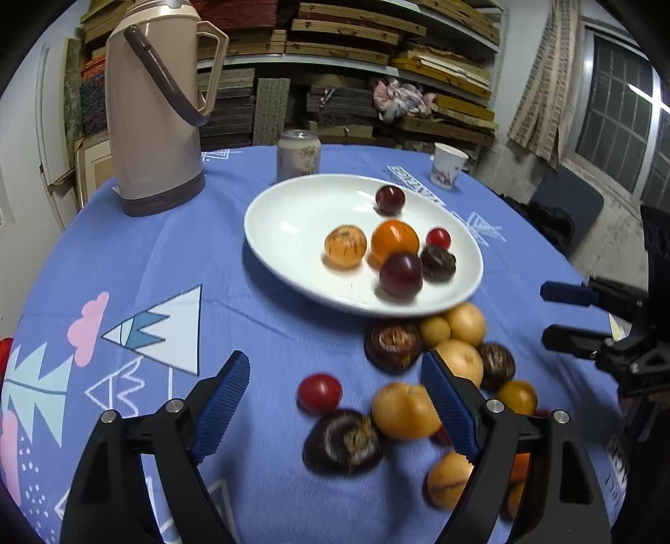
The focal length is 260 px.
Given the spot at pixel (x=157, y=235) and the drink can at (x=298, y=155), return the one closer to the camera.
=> The spot at pixel (x=157, y=235).
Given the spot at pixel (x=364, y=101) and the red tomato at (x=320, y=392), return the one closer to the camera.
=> The red tomato at (x=320, y=392).
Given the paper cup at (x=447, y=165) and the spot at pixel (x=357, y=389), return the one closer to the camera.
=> The spot at pixel (x=357, y=389).
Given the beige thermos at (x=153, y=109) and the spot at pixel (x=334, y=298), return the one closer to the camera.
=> The spot at pixel (x=334, y=298).
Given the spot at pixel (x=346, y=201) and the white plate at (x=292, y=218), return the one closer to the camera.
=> The white plate at (x=292, y=218).
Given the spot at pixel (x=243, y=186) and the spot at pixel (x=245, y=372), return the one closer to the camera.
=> The spot at pixel (x=245, y=372).
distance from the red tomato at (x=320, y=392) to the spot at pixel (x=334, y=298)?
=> 6.3 cm or so.
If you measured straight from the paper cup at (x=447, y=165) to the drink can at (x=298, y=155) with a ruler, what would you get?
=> They're about 30.6 cm apart.
